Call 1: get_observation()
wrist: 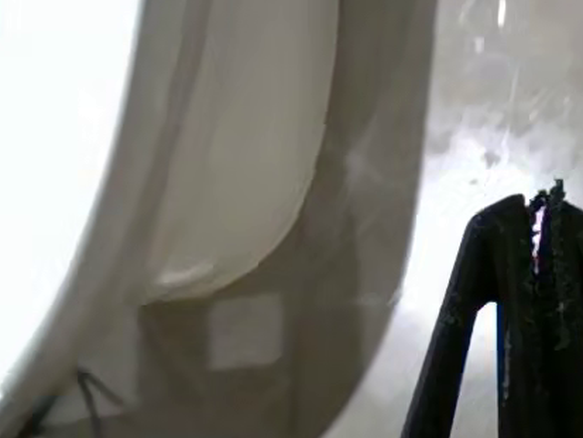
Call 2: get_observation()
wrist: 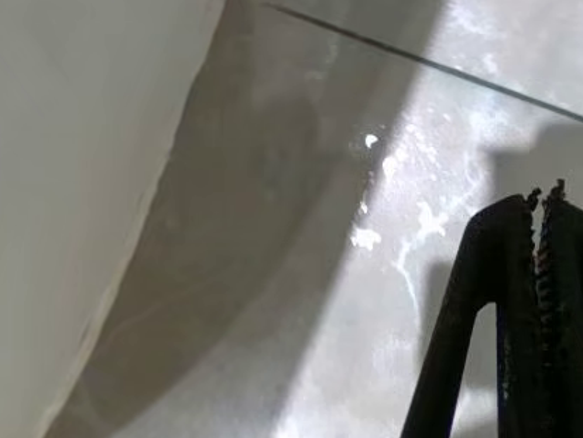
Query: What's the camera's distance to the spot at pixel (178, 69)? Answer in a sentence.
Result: I'd say 14.6 inches.
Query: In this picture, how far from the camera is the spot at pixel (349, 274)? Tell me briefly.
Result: 15.3 inches.
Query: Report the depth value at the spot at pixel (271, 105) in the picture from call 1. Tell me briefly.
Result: 29.1 inches or so.
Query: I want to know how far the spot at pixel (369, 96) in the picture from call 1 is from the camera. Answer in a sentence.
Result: It's about 30.6 inches away.
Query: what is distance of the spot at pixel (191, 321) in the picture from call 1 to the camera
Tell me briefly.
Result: 31.8 inches.
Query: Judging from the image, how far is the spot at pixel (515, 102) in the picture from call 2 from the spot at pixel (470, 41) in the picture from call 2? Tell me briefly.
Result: Roughly 1.2 inches.
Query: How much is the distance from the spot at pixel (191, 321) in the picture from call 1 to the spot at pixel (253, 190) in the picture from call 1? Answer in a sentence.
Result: That's roughly 5.8 inches.
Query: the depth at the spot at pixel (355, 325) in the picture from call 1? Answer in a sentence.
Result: The spot at pixel (355, 325) in the picture from call 1 sits about 29.8 inches away.
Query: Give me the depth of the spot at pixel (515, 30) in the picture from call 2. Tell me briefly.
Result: Estimated at 14.8 inches.
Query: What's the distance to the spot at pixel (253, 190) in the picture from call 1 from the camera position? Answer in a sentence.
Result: I'd say 28.8 inches.
